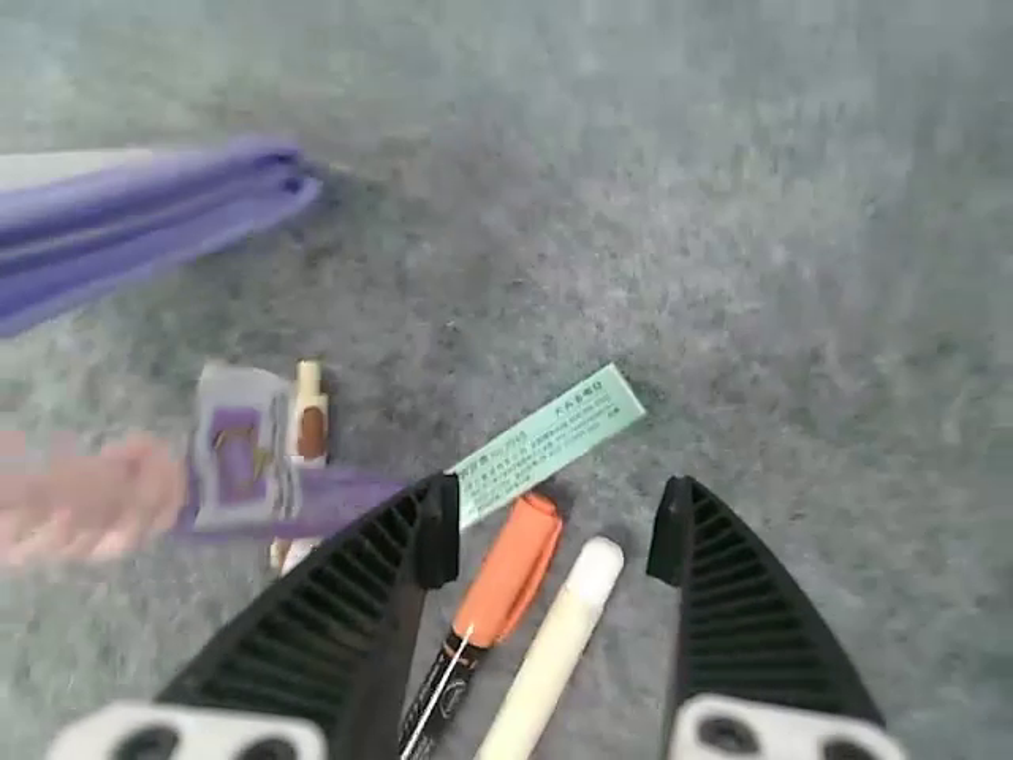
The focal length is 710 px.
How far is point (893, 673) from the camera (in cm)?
17.4
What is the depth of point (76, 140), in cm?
25.5
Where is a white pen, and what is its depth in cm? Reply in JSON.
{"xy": [546, 673], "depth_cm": 18.2}
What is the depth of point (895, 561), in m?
0.18
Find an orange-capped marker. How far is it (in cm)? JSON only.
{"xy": [502, 588], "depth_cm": 18.6}
